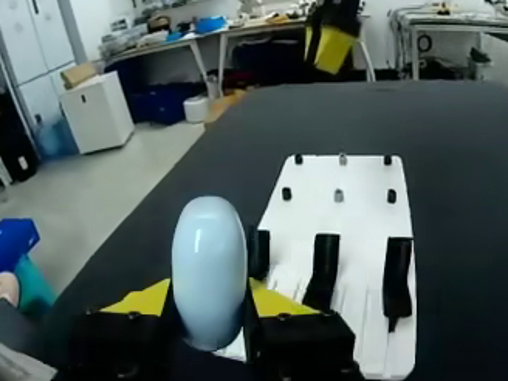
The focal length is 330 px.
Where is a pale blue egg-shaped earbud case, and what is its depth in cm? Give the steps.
Pixel: (208, 245)
Endpoints: (172, 274), (245, 274)
Apparent size = 245 − 172 = 73 px
True size ≈ 2.3 cm
Depth = focal length × true size / apparent size = 330 × 2.3 / 73 = 10.4 cm
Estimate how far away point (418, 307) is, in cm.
20.4
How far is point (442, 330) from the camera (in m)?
0.18
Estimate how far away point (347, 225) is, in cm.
30.3
